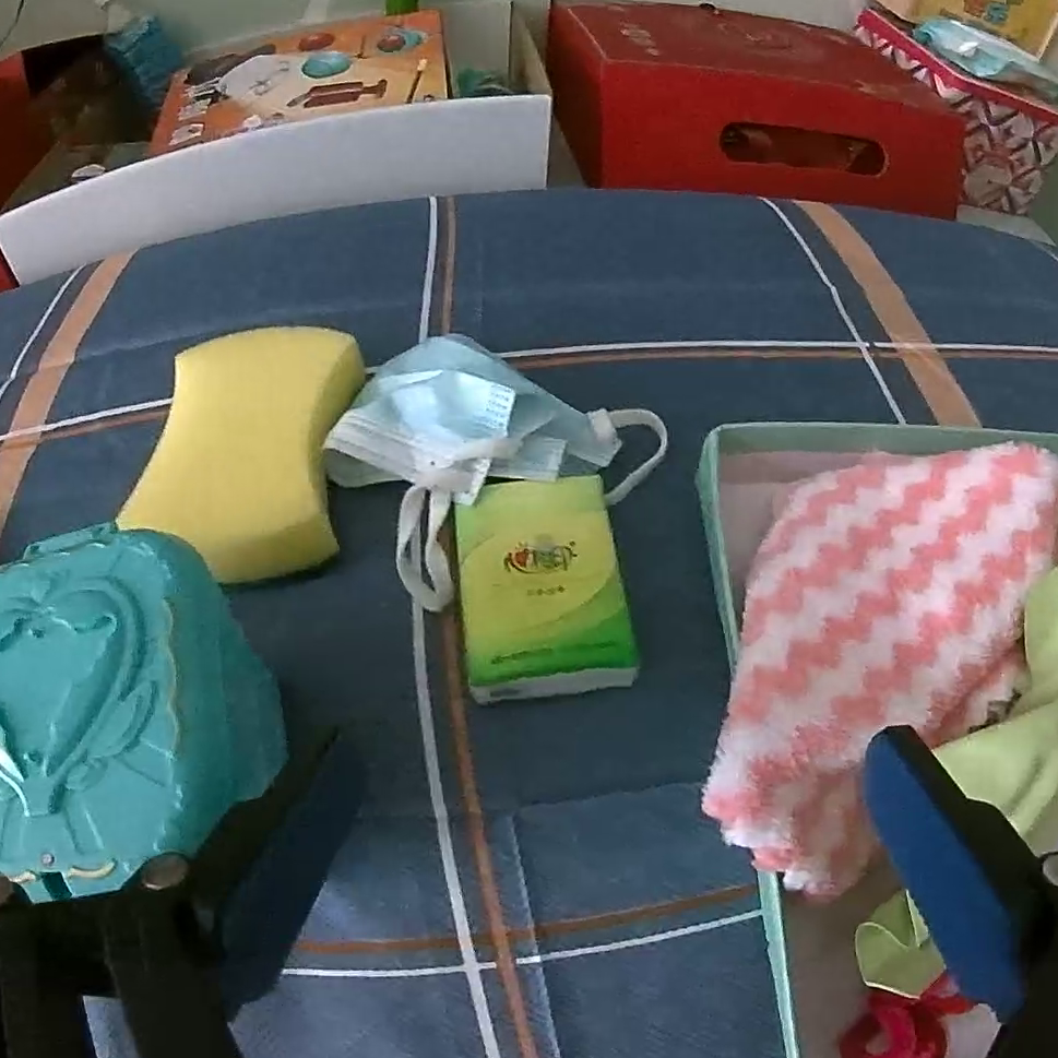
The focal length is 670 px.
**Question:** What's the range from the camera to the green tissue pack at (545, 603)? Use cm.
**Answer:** Roughly 19 centimeters.

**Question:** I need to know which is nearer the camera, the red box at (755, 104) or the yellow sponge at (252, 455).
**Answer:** I'd say the yellow sponge.

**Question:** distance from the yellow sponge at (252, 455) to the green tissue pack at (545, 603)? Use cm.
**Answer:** ~11 centimeters

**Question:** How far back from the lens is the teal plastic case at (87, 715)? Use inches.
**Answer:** Approximately 4 inches.

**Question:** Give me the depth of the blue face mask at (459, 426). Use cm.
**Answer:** Estimated at 21 centimeters.

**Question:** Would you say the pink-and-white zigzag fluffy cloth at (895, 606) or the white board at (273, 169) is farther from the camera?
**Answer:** I'd go with the white board.

